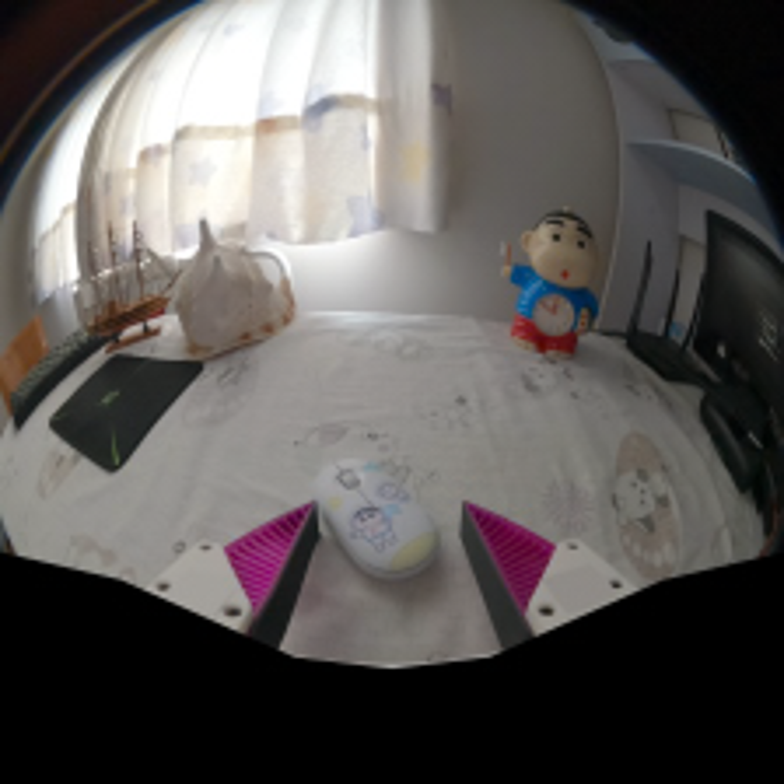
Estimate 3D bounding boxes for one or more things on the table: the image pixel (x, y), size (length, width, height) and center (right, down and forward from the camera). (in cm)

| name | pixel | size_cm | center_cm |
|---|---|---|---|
| white computer mouse | [362, 505] | [10.3, 5.5, 2.5] | [-1.4, 8.4, 19.4] |

